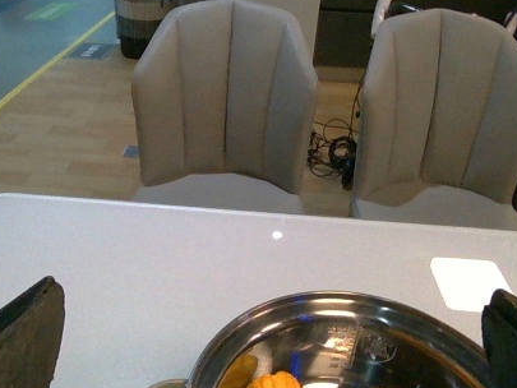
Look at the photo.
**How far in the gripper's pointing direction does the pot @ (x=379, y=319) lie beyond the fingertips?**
221 mm in the pointing direction.

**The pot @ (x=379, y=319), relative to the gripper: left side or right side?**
Should be right.

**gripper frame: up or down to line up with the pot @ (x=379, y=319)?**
Move the gripper down.

